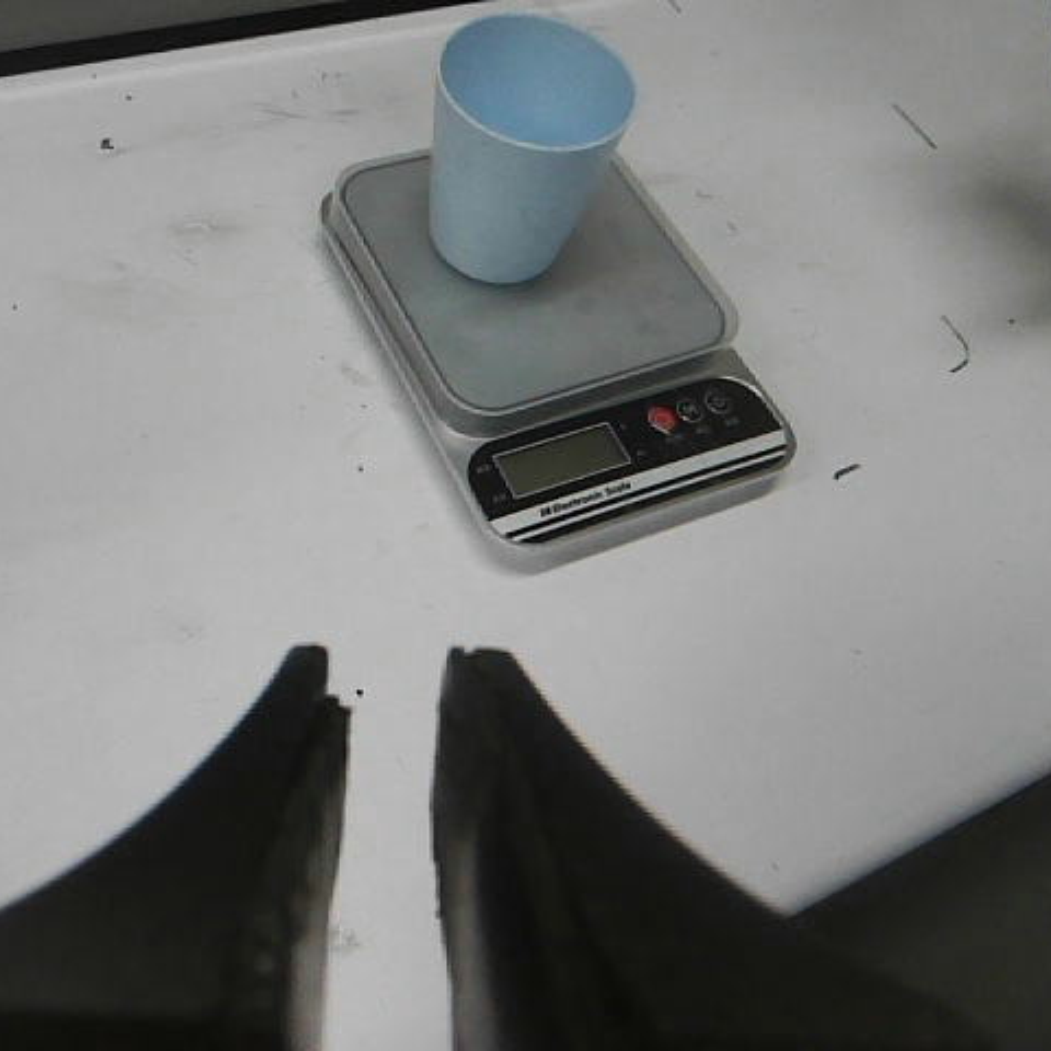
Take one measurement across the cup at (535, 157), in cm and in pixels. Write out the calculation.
Physical size ≈ 6.6 cm
Edge pixels: (434, 110), (595, 185)
Size in pixels = √((595 − 434)² + (185 − 110)²) = 178 px
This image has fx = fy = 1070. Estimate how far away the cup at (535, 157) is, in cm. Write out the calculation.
Distance from the camera = focal length × physical size / size in pixels = 1070 × 6.6 / 178 = 39.7 cm
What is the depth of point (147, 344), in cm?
45.8
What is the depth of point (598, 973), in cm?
6.6
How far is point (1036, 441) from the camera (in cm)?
49.9
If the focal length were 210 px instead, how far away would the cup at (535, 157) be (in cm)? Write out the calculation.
Distance from the camera = focal length × physical size / size in pixels = 210 × 6.6 / 178 = 7.8 cm
